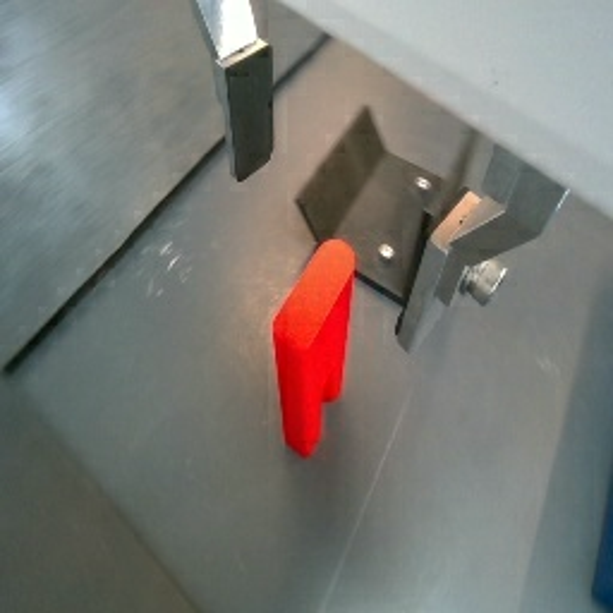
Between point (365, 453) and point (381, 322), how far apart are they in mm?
81

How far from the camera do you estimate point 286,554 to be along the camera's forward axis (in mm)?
219

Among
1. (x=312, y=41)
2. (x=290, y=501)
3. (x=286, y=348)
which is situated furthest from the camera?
(x=312, y=41)

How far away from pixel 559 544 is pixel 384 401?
11.7 centimetres

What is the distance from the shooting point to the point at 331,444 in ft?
0.812

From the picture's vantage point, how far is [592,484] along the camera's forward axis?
0.232 meters

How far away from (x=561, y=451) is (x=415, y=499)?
0.101m

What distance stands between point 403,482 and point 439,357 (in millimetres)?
77

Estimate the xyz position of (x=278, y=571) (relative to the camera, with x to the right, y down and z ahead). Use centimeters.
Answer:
(-1.2, 11.3, 21.5)

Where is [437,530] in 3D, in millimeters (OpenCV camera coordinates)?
(82, 99, 223)

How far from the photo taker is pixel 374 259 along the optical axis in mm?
308

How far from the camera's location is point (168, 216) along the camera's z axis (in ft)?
1.138

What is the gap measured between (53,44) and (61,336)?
0.585ft

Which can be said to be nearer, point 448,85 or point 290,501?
point 448,85

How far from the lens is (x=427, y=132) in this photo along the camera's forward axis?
39.4cm

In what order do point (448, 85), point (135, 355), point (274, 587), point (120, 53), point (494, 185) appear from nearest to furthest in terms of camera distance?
point (448, 85), point (494, 185), point (274, 587), point (135, 355), point (120, 53)

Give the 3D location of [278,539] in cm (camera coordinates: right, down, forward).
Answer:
(-1.2, 10.3, 22.2)

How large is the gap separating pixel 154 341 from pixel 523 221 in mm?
259

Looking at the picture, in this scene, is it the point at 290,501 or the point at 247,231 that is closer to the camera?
the point at 290,501

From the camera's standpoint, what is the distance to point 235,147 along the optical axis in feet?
0.483

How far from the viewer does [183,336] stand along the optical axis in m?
0.288

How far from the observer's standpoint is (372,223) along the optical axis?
12.86 inches

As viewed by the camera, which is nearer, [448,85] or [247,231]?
[448,85]
